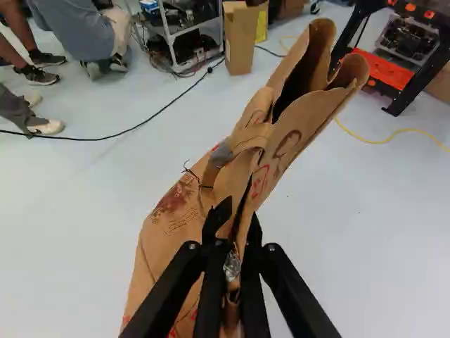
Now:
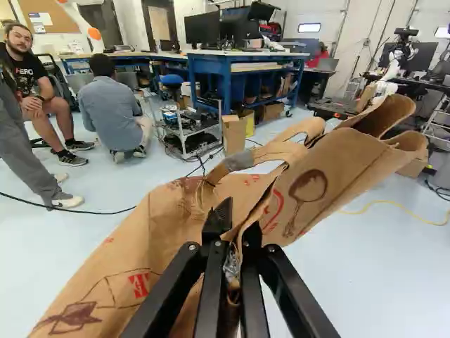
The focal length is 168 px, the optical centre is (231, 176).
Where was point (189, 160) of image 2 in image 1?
[182, 74]
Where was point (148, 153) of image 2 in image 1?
[130, 65]
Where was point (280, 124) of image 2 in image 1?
[300, 25]
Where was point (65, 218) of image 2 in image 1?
[48, 147]
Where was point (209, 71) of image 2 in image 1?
out of view
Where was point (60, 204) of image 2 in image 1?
[38, 131]
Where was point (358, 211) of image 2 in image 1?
[382, 140]
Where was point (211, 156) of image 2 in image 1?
[210, 70]
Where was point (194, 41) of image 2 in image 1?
out of view
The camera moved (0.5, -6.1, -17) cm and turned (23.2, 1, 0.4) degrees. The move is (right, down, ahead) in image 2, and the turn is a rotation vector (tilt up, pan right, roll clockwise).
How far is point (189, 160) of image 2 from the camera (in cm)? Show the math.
In image 1: (182, 74)
Lens distortion: small
Corrected for the turn = (182, 74) rotated by (-23.2, -1, -0.4) degrees = (185, 152)
Disparity in y = 152 − 160 = -8 px, too small to triangulate
Estimated depth ≈ 186.0 cm
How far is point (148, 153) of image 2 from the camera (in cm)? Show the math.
In image 1: (130, 65)
Lens distortion: small
Corrected for the turn = (130, 65) rotated by (-23.2, -1, -0.4) degrees = (141, 146)
Disparity in x = 141 − 148 = -7 px, too small to triangulate
Estimated depth ≈ 194.3 cm
